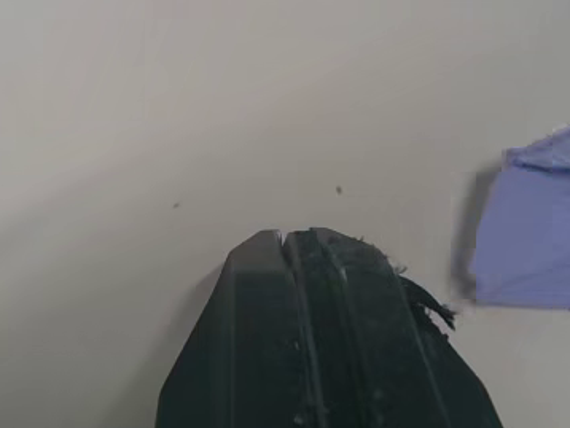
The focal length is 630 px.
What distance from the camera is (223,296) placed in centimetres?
7.3

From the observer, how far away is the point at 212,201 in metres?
0.104

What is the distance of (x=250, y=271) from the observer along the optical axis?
7.5 centimetres

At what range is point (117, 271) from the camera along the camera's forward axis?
95 millimetres

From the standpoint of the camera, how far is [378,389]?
6.2cm

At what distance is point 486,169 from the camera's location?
117mm

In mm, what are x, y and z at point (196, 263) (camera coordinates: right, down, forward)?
(-14, 8, 96)

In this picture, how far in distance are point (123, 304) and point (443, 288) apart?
0.170 ft

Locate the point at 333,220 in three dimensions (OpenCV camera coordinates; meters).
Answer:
(0.008, 0.001, 0.106)

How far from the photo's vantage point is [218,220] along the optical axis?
0.102 m

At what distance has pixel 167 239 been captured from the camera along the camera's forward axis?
0.099 meters

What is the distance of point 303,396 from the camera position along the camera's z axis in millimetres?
61

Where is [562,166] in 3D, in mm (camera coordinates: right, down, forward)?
(50, -9, 116)

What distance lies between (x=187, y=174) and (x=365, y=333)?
52 millimetres

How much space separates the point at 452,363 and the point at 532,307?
47mm

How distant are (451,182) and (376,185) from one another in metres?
0.014
